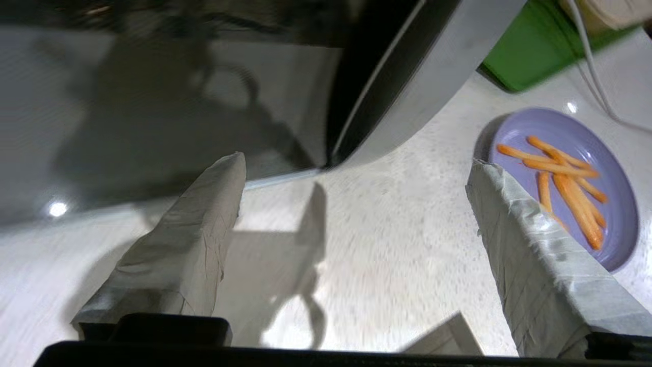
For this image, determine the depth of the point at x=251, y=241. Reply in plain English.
It's 276 millimetres away.
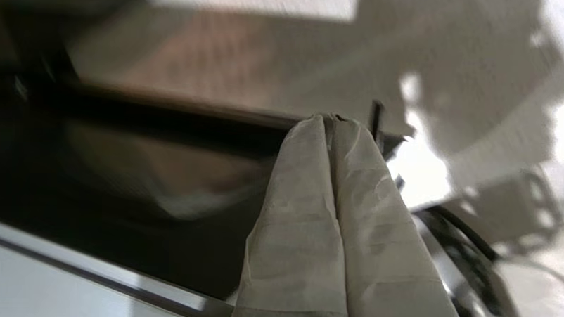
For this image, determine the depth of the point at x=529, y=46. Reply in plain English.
It's 306 millimetres away.
